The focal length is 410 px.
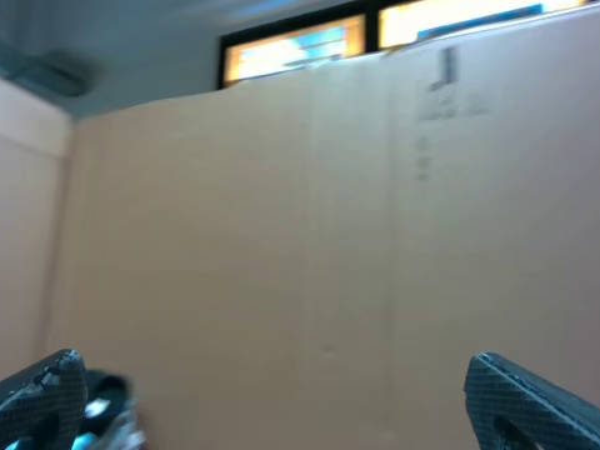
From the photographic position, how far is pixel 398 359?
642mm

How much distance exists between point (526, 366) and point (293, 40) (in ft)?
6.261

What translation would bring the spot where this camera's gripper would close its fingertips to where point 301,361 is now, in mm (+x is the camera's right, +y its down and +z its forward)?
(8, 201, 607)

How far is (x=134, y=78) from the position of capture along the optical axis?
2483 mm

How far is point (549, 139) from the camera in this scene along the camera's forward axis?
607mm

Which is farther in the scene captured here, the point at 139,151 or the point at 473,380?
the point at 139,151

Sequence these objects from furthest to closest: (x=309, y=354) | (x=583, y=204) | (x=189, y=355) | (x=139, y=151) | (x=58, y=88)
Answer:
(x=58, y=88)
(x=139, y=151)
(x=189, y=355)
(x=309, y=354)
(x=583, y=204)

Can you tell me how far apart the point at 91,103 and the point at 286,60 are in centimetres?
144.3

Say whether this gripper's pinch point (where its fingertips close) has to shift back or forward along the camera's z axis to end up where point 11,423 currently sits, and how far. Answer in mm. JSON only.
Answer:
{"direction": "back", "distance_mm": 28}

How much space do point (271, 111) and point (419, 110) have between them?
284 mm

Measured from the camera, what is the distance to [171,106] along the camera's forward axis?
0.925m

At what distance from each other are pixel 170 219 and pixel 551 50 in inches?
29.37

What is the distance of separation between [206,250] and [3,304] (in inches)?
21.68

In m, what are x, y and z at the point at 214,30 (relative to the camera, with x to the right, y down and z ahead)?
(-0.482, -1.092, 2.239)

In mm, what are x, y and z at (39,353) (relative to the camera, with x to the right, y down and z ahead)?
(-666, 327, 990)

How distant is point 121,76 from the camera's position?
8.266ft

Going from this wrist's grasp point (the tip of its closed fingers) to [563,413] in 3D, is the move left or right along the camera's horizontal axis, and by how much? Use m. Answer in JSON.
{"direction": "right", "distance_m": 0.048}

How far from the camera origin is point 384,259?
674 mm

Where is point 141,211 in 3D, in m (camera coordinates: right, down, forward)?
(-0.364, -0.030, 0.910)

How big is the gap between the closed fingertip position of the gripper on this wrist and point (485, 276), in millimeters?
588

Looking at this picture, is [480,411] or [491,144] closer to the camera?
[480,411]

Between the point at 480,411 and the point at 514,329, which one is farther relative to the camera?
the point at 514,329

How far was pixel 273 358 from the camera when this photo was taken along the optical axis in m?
0.724

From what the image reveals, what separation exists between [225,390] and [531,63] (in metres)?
0.751

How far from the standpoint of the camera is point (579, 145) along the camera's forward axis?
0.591 meters

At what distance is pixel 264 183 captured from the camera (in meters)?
0.789

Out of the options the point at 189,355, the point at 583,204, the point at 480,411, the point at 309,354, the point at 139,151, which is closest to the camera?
the point at 480,411
